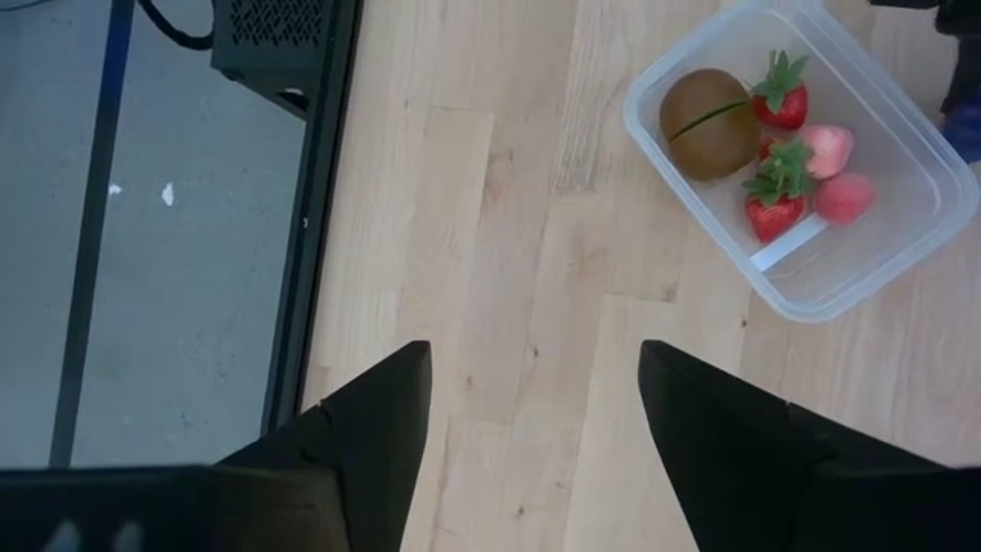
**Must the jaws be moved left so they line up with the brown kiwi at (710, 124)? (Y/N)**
N

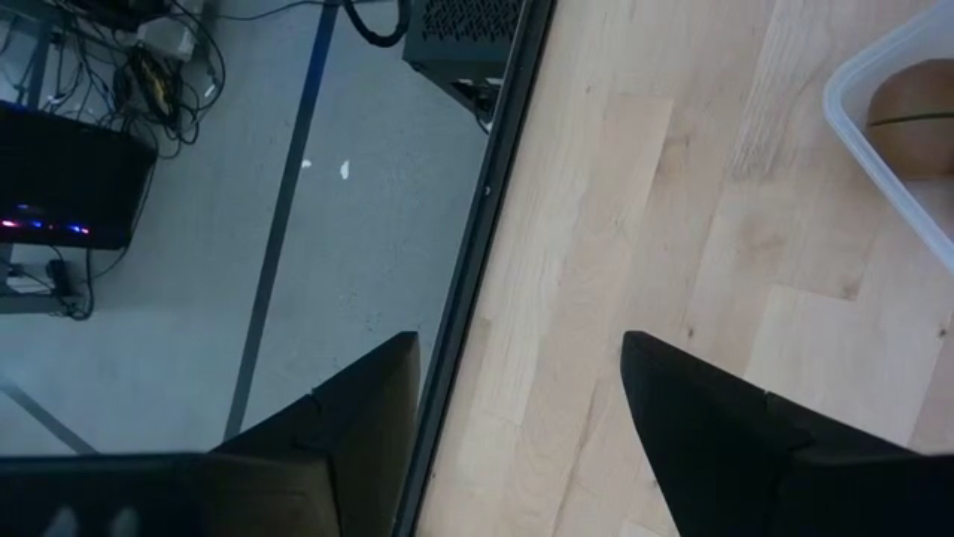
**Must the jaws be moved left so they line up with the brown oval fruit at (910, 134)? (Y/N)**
N

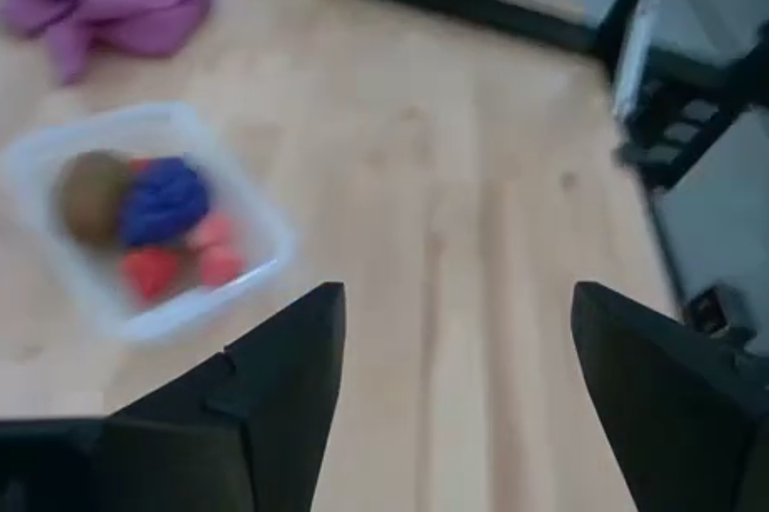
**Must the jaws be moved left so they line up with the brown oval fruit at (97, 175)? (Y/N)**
Y

